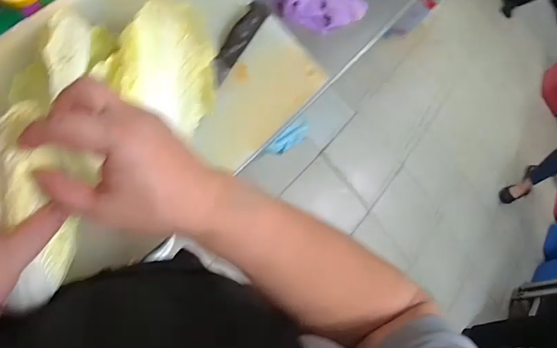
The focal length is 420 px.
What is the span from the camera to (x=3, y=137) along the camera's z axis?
0.872 feet

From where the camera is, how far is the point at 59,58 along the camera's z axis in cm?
39.7

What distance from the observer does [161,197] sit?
264 millimetres

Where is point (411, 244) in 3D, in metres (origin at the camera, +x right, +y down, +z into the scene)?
(0.554, 0.268, 1.646)

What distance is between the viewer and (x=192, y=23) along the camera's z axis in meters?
0.470

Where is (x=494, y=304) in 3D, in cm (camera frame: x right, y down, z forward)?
(108.8, 57.0, 178.0)

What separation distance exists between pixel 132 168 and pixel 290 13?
1.671ft

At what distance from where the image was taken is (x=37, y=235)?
265 millimetres

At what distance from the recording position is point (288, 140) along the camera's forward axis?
119.5 cm

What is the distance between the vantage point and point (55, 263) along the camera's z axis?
0.970 ft

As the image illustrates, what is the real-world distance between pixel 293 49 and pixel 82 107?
46.6 centimetres

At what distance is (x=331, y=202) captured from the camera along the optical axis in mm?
1545

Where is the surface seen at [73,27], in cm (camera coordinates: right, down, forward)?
(-22.4, -17.5, 42.5)

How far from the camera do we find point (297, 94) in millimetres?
672
